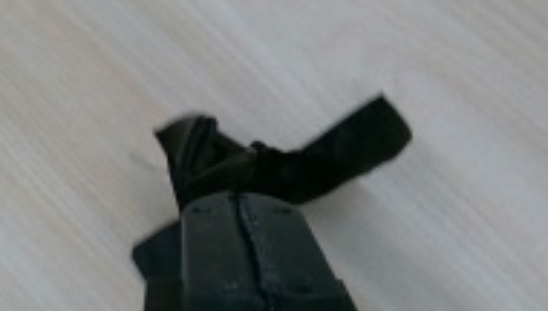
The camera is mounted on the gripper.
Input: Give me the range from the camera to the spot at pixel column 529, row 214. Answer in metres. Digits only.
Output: 0.226
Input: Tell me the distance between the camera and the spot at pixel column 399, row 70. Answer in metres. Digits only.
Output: 0.239
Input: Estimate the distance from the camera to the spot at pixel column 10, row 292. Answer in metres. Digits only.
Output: 0.203
